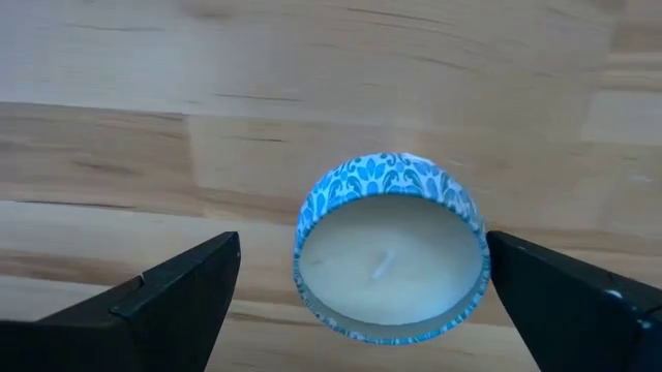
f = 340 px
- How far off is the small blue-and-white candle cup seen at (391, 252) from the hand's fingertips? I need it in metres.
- 0.008 metres in a straight line.
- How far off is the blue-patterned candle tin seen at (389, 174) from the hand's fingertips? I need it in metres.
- 0.025 metres in a straight line.
